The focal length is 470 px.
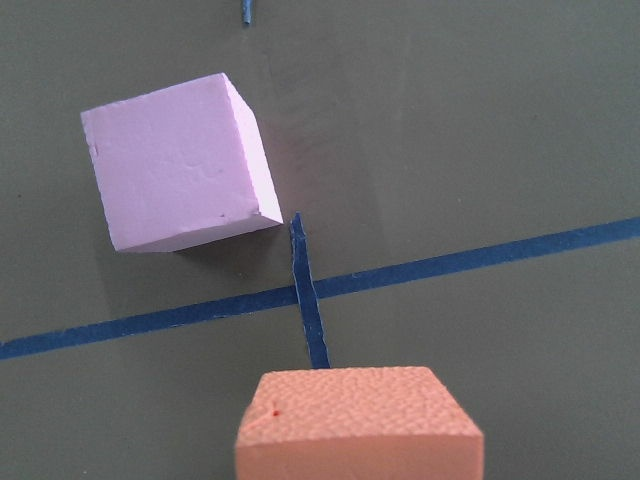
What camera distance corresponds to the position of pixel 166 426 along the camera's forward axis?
24.2cm

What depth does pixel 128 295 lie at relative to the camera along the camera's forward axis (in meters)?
0.25

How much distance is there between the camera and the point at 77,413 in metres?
0.24

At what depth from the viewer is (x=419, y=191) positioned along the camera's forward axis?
0.785 ft

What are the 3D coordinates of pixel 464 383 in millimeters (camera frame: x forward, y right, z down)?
(234, 72, 71)

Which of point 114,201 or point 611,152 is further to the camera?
point 611,152

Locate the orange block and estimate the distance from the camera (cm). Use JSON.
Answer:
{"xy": [360, 425], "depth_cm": 10.5}

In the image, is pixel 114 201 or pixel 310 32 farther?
pixel 310 32

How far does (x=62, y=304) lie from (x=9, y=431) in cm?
7.4

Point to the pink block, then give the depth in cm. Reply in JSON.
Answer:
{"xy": [180, 165], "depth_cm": 18.7}

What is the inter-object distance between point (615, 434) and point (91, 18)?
0.35 meters

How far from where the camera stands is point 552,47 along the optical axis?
238 mm

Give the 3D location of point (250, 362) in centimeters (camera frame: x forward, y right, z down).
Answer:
(24.0, -3.6, 6.2)

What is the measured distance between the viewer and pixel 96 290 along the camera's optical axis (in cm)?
24.7

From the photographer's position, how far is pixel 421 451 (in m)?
0.10

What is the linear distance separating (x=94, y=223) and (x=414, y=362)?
183 mm

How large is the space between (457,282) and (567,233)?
0.06 meters

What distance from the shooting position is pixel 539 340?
232 mm

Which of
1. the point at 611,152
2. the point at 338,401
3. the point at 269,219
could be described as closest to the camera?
the point at 338,401
